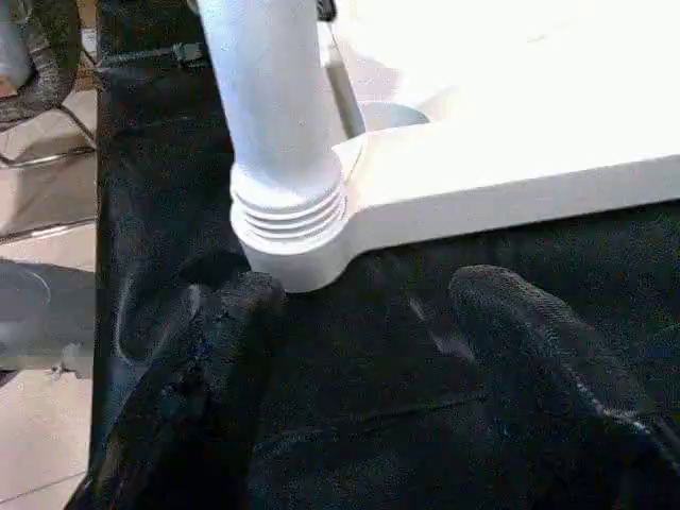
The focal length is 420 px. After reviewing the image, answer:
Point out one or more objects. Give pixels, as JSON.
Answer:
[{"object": "socket", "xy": [292, 227]}]

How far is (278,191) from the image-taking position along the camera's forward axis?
17.6 cm
